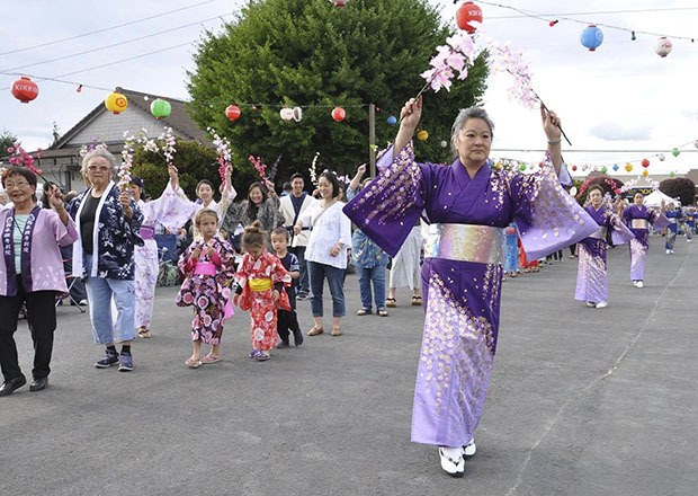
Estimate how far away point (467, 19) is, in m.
7.098
